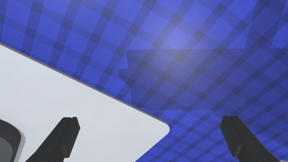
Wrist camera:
Which one's further back, the spot at (x=20, y=109) or the spot at (x=54, y=46)? Answer in a sentence.
That's the spot at (x=20, y=109).
Is the spot at (x=12, y=128) out past 30 centimeters from the camera?
No
In terms of distance to the camera, which is greater: the spot at (x=60, y=116) or the spot at (x=250, y=73)? Answer in a sentence.
I think the spot at (x=60, y=116).
Which of the spot at (x=76, y=151) or the spot at (x=236, y=102) is the shorter distance from the camera? Answer in a sentence.
The spot at (x=236, y=102) is nearer the lens.
What distance is there between the spot at (x=236, y=102) and the spot at (x=20, y=109)? Tell me briefly.
21.2 centimeters
How far do you reckon the spot at (x=54, y=46) is from the spot at (x=12, y=128)? Answer in a sentence.
I get 11.7 centimeters.
